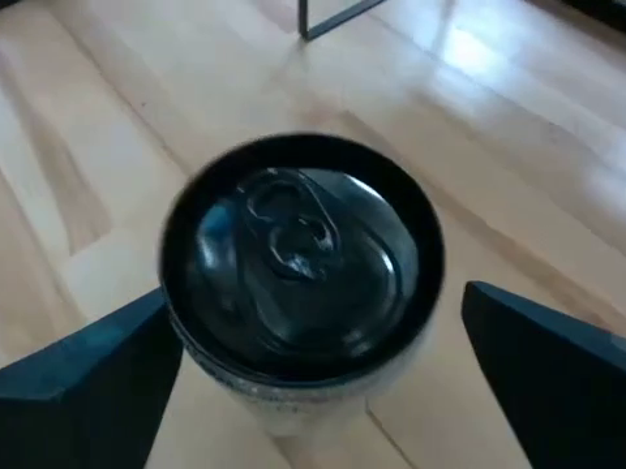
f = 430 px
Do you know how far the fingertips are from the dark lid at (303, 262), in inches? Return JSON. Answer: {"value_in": 1.5}
